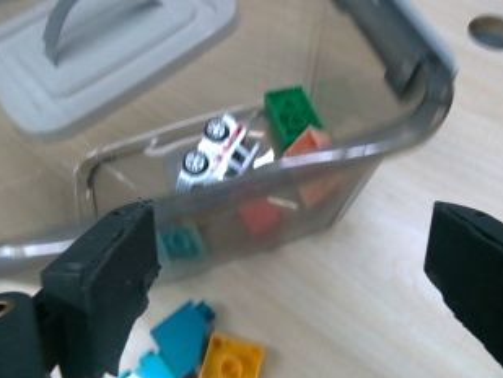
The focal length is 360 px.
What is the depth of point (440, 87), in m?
0.14
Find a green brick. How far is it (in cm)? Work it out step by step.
Position in the image: (290, 111)
Endpoints: (271, 123), (310, 103)
Size in the image = √((310 − 271)² + (123 − 103)²) = 44 px
Real size ≈ 3.4 cm
Depth = focal length × real size ÷ size in the image = 360 × 3.4 ÷ 44 = 27.8 cm
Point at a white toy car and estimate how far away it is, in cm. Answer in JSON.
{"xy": [220, 158], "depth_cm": 23.6}
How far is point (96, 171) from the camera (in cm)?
28.6
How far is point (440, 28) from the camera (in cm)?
34.3
